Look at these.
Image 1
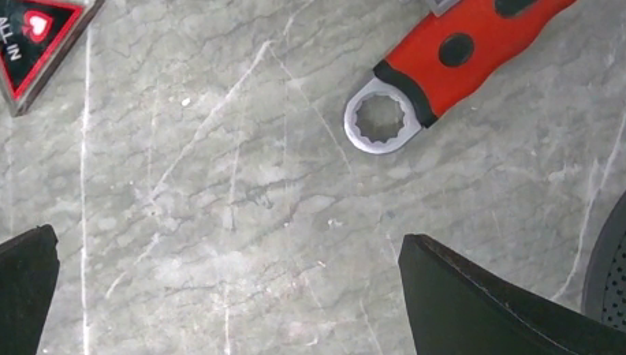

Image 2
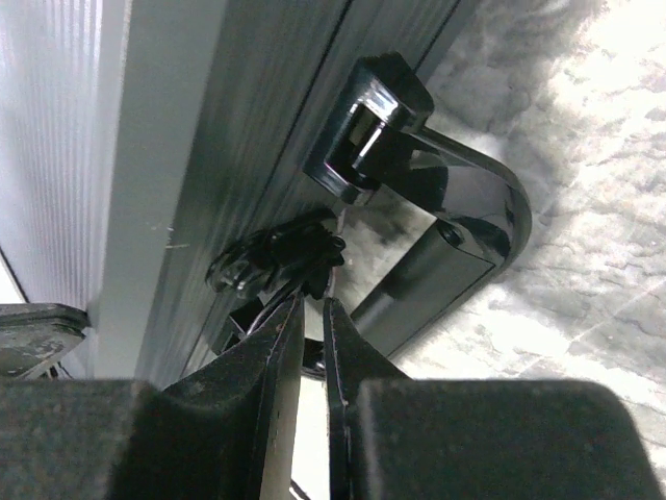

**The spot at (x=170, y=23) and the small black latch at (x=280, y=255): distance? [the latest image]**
8.7 cm

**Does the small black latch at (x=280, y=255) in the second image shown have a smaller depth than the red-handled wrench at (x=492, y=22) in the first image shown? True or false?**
True

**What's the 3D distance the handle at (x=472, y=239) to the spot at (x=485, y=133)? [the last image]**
3.5 cm

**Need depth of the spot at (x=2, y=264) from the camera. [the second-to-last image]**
11.2 cm

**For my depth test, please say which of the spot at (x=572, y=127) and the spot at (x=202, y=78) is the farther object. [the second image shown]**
The spot at (x=572, y=127)

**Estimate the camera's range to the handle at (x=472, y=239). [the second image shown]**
13.0 cm

